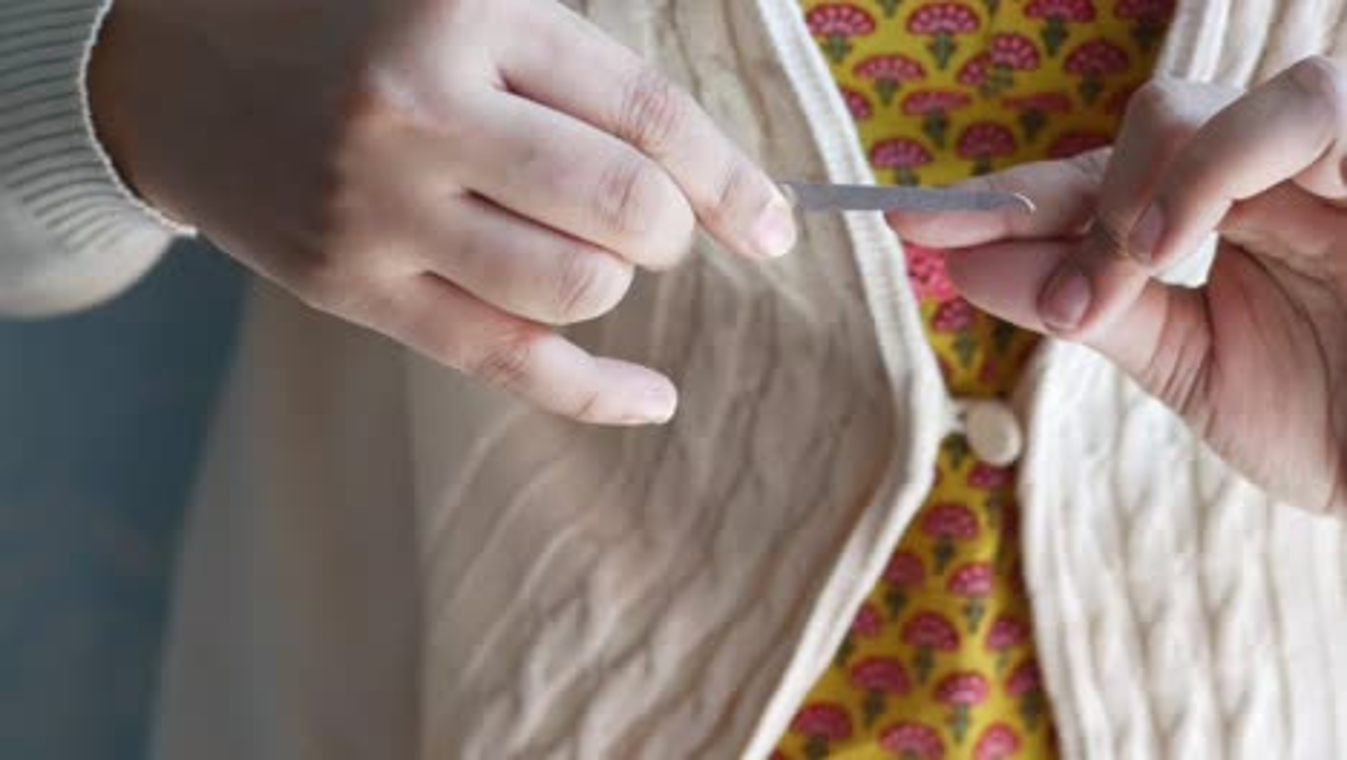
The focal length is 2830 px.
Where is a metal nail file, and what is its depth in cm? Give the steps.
Pixel: (899, 197)
Opposite edges: (787, 194), (1031, 202)
Apparent size = sqrt((1031 - 787)^2 + (202 - 194)^2) = 244 px
Physical size: about 5.3 cm
Distance = focal length * physical size / apparent size = 2830 * 5.3 / 244 = 61.5 cm
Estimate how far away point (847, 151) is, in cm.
70.1
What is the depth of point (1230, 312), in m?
0.67
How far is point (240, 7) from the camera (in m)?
0.63
